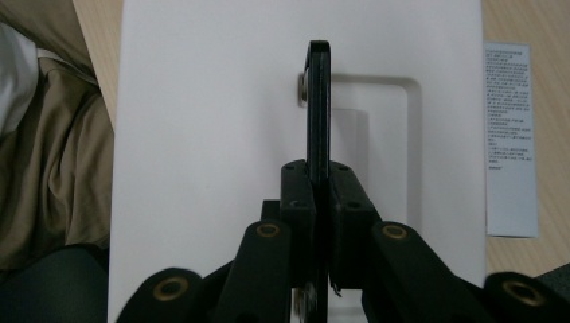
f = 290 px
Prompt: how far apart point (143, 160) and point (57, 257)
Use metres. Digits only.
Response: 0.174

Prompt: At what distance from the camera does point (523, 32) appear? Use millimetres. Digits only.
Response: 300

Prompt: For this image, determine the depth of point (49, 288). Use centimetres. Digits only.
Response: 23.3

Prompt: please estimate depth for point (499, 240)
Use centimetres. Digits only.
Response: 27.5

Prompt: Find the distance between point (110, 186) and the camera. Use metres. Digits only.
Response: 0.361

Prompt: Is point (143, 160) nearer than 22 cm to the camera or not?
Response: yes

